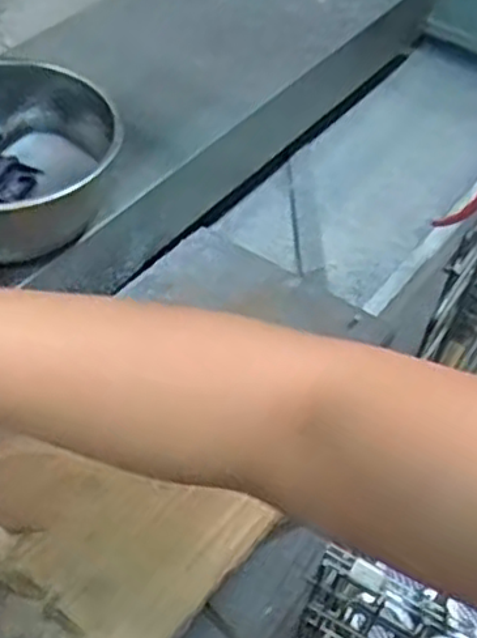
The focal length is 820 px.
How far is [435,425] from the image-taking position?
319 mm

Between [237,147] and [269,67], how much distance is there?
0.125m

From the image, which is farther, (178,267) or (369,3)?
(369,3)

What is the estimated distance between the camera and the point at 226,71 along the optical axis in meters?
0.809

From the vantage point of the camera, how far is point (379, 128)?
3.104 ft

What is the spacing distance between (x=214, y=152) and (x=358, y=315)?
340 mm

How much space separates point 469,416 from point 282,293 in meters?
0.385

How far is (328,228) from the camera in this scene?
86.6 cm

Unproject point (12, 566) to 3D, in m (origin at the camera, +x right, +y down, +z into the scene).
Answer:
(-0.141, 0.154, 0.498)

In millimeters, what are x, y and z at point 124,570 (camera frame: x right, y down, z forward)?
(-71, 158, 506)

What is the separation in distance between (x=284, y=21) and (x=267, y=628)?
0.845m

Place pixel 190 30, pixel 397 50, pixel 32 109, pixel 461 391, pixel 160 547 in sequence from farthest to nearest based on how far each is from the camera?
1. pixel 397 50
2. pixel 190 30
3. pixel 32 109
4. pixel 160 547
5. pixel 461 391

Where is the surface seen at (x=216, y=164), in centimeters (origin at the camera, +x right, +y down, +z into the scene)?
(-2.6, -17.4, 93.1)

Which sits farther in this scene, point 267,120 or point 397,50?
point 397,50

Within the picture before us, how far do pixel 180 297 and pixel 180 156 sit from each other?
126mm

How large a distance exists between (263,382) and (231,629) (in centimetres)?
99.6

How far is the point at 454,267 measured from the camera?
598 mm

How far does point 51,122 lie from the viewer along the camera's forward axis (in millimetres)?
683

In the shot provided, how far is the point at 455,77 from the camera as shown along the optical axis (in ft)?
3.390

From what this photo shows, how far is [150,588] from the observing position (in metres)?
0.502

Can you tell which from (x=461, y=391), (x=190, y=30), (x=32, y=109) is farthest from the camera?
(x=190, y=30)

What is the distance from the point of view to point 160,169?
2.334ft
